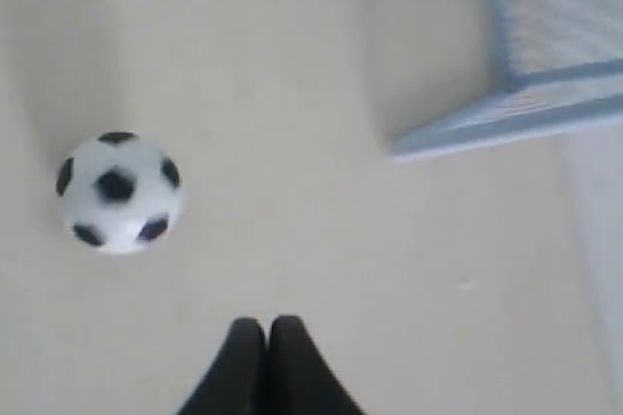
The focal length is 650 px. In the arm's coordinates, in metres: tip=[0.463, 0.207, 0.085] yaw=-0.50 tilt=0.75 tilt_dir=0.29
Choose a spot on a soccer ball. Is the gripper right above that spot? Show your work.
Soccer ball: pixel (118, 187)
Spot straight below the gripper: (101, 334)
Offset right in the picture ≈ -0.001 m
Offset up in the picture ≈ 0.043 m
Picture right, in the arm's axes = (cos(yaw), sin(yaw)) = (cos(-0.50), sin(-0.50)) = (0.878, -0.479)
Picture up, in the arm's axes = (-sin(yaw), cos(yaw)) = (0.479, 0.878)
Move = offset right × picture right + offset up × picture up = -0.001 × (0.878, -0.479) + 0.043 × (0.479, 0.878) = (0.020, 0.038) m
Goal = tip + move = (0.463, 0.207) + (0.020, 0.038) = (0.483, 0.245) m
Distance to move = √(0.020² + 0.038²) = 0.043 m
Lined up (within 0.02 m)? 0.043 ≥ 0.02, so no
